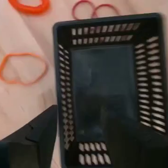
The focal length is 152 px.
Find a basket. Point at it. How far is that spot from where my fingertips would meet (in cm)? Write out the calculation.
Where the fingertips would meet: pixel (82, 110), depth ≈ 10.9 cm
Basket: pixel (111, 74), depth ≈ 20.6 cm
Forward = object depth − fingertip depth = 20.6 − 10.9 = 9.7 cm
Right of the fingertips ≈ 4.8 cm
Down from the fingertips ≈ -3.2 cm
Straight-line distance = √(forward² + right² + down²) = √(9.7² + 4.8² + (-3.2)²) = 11.3 cm
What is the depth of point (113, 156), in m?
0.090
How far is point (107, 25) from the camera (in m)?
0.150
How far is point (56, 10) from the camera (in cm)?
20.9
